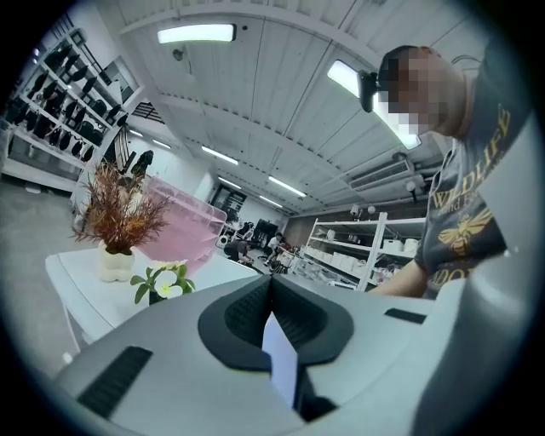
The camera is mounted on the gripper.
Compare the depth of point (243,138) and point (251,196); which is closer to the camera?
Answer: Point (243,138) is nearer the lens.
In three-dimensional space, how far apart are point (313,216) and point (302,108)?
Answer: Estimated: 3.58 m.
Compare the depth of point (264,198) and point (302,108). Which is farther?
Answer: The farther one is point (264,198).
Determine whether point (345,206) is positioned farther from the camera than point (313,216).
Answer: No
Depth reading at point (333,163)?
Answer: 2.42 m from the camera.
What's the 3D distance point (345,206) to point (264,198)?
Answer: They're about 2.79 m apart.
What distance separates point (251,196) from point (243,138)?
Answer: roughly 2.41 m
